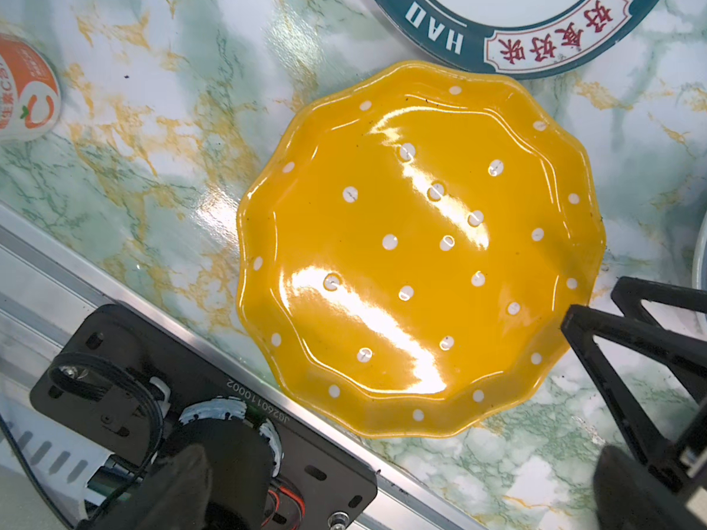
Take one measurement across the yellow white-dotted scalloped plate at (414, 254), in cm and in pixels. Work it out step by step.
Physical size ≈ 20.0 cm
Opposite edges: (316, 410), (524, 88)
Size in the image = √((524 − 316)² + (410 − 88)²) = 383 px
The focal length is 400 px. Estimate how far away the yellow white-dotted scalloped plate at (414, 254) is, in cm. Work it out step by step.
Distance from the camera = focal length × physical size / size in the image = 400 × 20.0 / 383 = 20.9 cm
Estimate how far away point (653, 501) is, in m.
0.07
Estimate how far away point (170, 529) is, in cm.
8.2
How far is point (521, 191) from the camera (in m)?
0.22
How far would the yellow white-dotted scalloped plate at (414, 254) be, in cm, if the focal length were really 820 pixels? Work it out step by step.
Distance from the camera = focal length × physical size / size in the image = 820 × 20.0 / 383 = 42.8 cm
